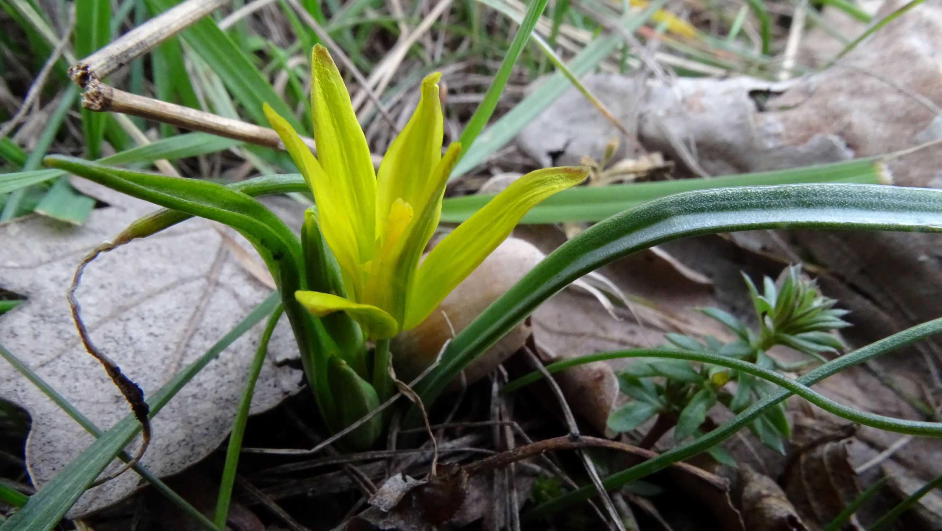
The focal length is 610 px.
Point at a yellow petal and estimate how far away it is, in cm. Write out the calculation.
Pixel: (341, 159)
Edge pixels: (318, 44), (358, 295)
Size in the image = √((358 - 318)² + (295 - 44)²) = 254 px
Actual size ≈ 1.8 cm
Depth = focal length × actual size / size in the image = 610 × 1.8 / 254 = 4.3 cm
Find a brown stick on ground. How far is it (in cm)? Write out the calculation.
Pixel: (176, 115)
Edge pixels: (84, 92), (312, 149)
Size in the image = √((312 - 84)² + (149 - 92)²) = 235 px
Actual size ≈ 2.1 cm
Depth = focal length × actual size / size in the image = 610 × 2.1 / 235 = 5.5 cm
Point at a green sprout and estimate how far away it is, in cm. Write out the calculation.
Pixel: (709, 383)
Edge pixels: (613, 430), (836, 302)
Size in the image = √((836 - 613)² + (430 - 302)²) = 257 px
Actual size ≈ 2.3 cm
Depth = focal length × actual size / size in the image = 610 × 2.3 / 257 = 5.5 cm
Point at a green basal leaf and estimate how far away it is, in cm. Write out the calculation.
Pixel: (251, 229)
Edge pixels: (54, 155), (336, 348)
Size in the image = √((336 - 54)² + (348 - 155)²) = 342 px
Actual size ≈ 2.2 cm
Depth = focal length × actual size / size in the image = 610 × 2.2 / 342 = 3.9 cm
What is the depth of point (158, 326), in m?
0.059
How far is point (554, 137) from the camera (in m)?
0.096
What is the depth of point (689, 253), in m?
0.082
